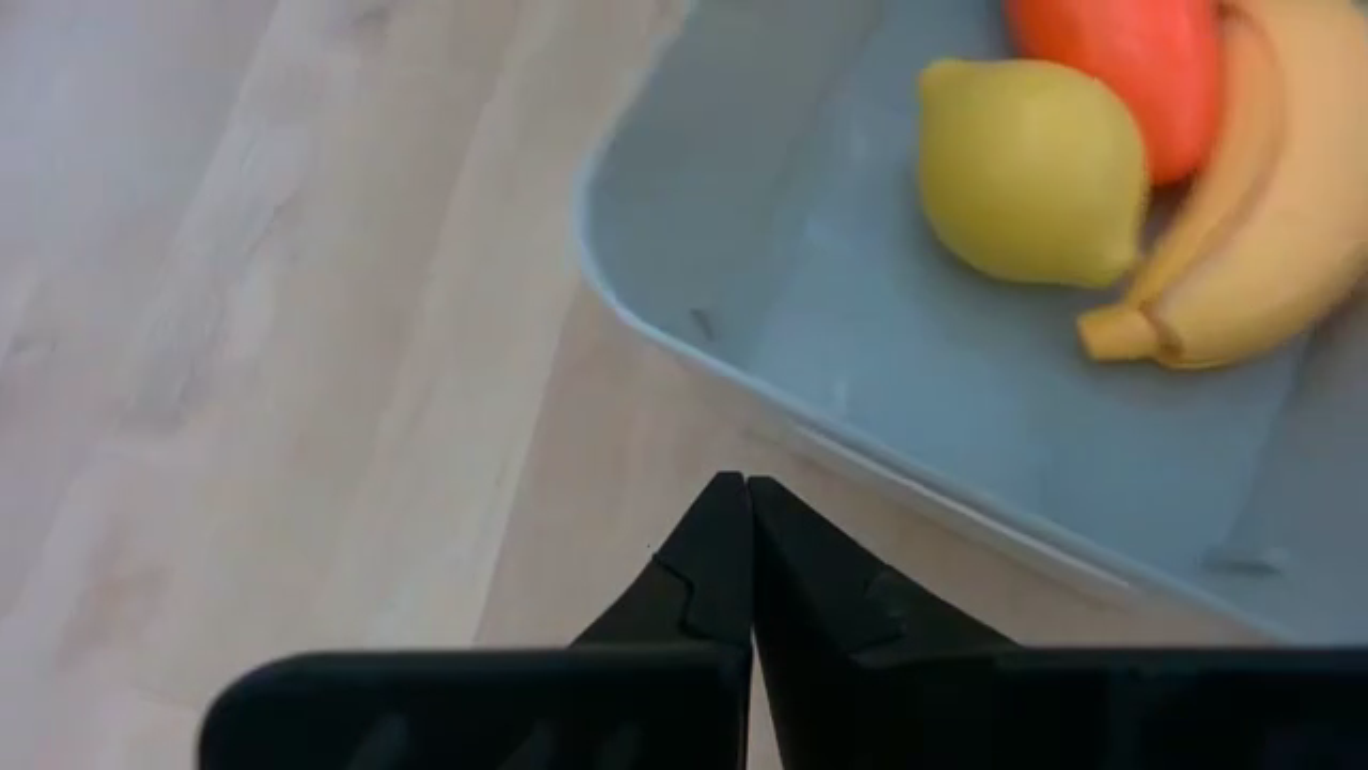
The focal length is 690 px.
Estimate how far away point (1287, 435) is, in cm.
14.5
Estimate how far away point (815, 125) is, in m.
0.187
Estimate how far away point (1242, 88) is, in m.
0.136
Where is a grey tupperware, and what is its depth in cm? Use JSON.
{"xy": [1180, 480], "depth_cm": 14.7}
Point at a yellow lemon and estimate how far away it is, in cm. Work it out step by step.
Location: (1033, 178)
Opposite edges: (1029, 282), (1035, 59)
Span in pixels = sqrt((1035 - 1029)**2 + (282 - 59)**2) = 223 px
True span ~ 4.5 cm
Distance = focal length * true span / span in pixels = 690 * 4.5 / 223 = 13.9 cm
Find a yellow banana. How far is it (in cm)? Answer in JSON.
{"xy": [1255, 266], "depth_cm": 13.0}
